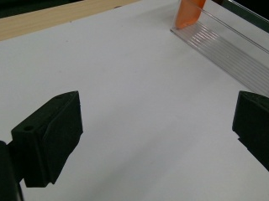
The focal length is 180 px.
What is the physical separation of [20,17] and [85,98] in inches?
10.28

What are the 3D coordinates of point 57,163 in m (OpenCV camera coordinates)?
(-0.031, 0.025, 0.074)

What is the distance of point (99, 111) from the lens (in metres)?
0.248

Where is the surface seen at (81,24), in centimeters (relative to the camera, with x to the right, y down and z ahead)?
(-10.1, -14.7, 35.6)

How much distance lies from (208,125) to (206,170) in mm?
65

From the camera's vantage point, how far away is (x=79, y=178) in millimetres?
195

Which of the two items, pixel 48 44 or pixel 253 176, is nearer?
pixel 253 176

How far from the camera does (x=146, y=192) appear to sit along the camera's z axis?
195mm

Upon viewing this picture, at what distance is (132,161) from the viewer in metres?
0.212

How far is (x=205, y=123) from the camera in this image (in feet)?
0.842

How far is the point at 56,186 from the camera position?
189 millimetres

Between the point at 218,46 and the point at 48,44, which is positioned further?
the point at 218,46

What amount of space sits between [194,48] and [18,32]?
13.25 inches

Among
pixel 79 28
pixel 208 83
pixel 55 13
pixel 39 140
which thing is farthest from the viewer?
pixel 55 13

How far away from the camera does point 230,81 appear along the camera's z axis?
318mm

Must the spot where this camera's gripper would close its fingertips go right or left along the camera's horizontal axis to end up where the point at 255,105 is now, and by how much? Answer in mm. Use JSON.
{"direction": "right", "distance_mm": 38}

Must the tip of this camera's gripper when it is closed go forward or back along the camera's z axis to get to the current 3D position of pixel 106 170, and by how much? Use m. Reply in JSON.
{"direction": "forward", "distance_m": 0.092}

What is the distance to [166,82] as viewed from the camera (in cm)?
29.5

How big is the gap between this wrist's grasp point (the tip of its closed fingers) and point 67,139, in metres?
0.056

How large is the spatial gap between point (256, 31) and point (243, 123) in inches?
18.72

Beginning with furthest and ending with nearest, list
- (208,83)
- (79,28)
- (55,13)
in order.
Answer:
(55,13)
(79,28)
(208,83)

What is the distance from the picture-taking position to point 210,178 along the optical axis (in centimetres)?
21.1

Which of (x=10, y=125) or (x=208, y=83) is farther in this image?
(x=208, y=83)

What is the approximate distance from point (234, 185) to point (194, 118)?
0.096 meters

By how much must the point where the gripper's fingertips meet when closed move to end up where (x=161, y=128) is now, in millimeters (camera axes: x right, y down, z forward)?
(19, 31, 131)

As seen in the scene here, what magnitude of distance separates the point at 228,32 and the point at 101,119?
0.368 meters

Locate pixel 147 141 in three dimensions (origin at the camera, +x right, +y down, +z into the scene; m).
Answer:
(0.017, 0.052, 0.229)
